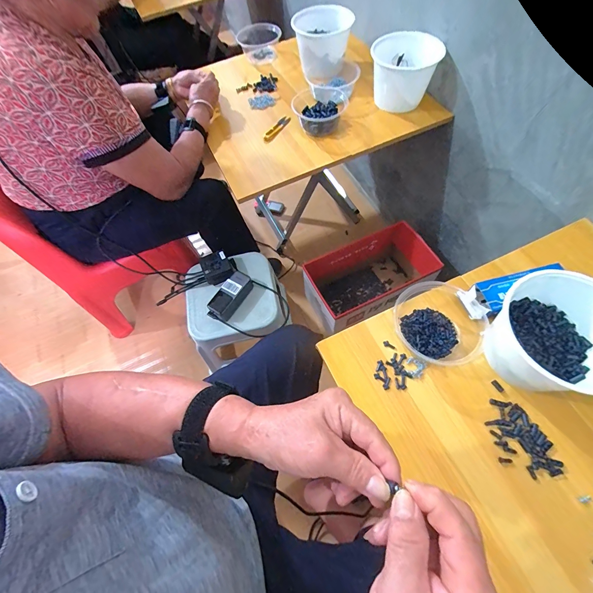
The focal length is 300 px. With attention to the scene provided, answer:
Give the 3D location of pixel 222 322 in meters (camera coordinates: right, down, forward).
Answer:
(-0.199, 0.069, 0.813)

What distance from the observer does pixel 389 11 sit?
828 millimetres

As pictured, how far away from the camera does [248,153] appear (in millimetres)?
770

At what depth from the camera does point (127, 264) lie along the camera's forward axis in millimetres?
925

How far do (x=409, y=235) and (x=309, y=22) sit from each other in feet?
2.179

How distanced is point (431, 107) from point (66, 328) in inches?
58.91

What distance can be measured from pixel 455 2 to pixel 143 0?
4.811ft

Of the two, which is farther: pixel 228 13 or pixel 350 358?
pixel 228 13

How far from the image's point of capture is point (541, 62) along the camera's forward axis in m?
0.565

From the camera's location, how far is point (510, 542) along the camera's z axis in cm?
38.2

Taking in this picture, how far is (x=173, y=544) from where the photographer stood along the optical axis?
250 mm

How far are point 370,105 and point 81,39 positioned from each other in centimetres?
73.9

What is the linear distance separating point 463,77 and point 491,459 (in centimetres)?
80.2

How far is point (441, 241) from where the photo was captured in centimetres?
102.2

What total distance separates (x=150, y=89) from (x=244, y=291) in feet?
2.410

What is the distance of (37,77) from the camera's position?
577mm

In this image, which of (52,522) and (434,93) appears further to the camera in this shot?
(434,93)

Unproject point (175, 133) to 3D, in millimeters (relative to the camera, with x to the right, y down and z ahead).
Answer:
(-341, -458, 851)

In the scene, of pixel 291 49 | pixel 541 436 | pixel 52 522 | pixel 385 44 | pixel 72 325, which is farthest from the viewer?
pixel 72 325

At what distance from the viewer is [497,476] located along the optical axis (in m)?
0.410

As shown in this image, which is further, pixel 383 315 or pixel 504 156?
pixel 504 156

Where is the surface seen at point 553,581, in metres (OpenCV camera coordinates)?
(0.308, 0.341, 0.363)

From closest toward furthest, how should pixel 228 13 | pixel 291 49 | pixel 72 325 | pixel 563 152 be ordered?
pixel 563 152 → pixel 291 49 → pixel 72 325 → pixel 228 13
